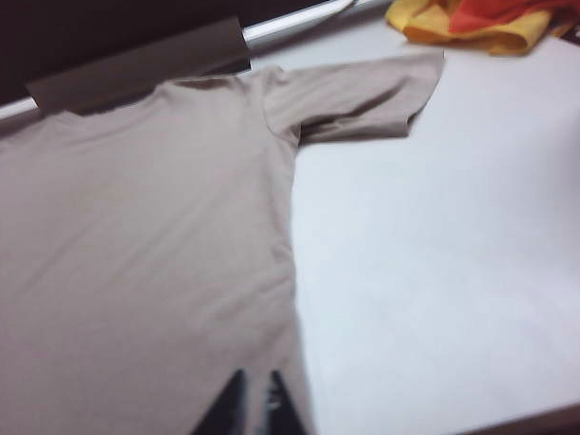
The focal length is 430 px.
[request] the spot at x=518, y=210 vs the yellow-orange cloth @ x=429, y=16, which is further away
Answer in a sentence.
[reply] I think the yellow-orange cloth @ x=429, y=16.
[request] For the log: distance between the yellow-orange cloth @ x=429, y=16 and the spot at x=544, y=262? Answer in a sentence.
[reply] They're about 463 millimetres apart.
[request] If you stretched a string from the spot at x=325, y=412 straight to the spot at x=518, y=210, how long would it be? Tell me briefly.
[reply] roughly 199 millimetres
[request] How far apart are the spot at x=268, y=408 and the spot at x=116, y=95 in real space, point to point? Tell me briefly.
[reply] Roughly 651 millimetres in a straight line.
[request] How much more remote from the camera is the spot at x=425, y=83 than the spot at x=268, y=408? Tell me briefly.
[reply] 227 millimetres, approximately.
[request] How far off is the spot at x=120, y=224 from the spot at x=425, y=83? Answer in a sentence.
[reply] It comes to 359 millimetres.
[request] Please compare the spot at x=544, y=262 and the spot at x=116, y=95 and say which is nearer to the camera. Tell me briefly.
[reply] The spot at x=544, y=262, it seems.
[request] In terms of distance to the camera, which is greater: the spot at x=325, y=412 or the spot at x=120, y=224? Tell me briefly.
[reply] Farther: the spot at x=120, y=224
